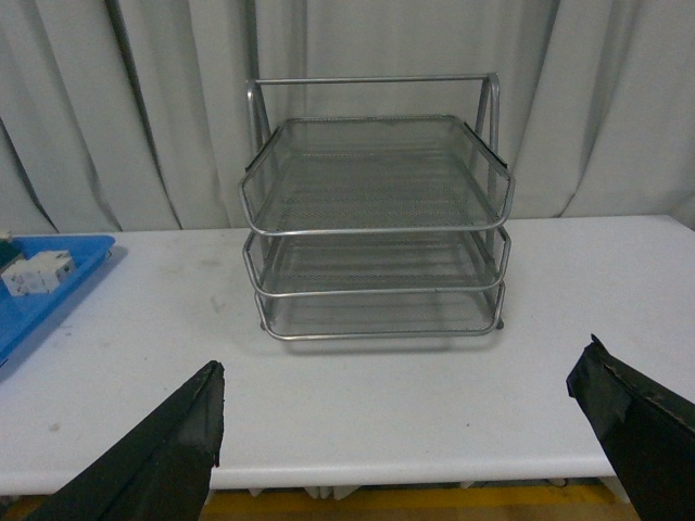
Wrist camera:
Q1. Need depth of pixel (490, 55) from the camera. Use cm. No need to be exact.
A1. 63 cm

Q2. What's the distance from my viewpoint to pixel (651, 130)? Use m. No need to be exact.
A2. 0.65 m

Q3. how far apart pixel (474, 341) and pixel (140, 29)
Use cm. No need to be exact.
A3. 60 cm

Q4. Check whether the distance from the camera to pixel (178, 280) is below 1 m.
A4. yes

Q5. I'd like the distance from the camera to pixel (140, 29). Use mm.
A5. 581 mm

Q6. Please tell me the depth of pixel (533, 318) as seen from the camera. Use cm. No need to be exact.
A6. 53 cm

